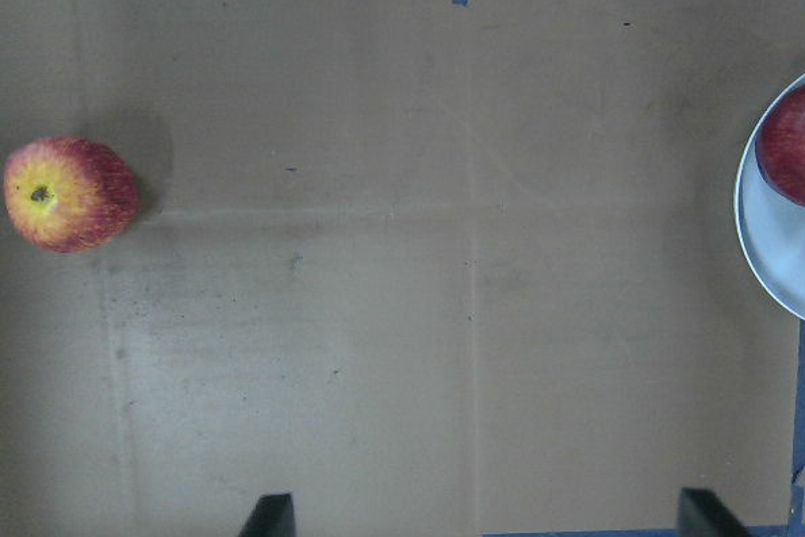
Compared with panning left, does panning the camera right carry less or more chance of the apple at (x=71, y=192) blocking the middle of the view?
Answer: less
Which side of the apple would you tap to send it away from the middle of the picture, right or left?
Answer: right
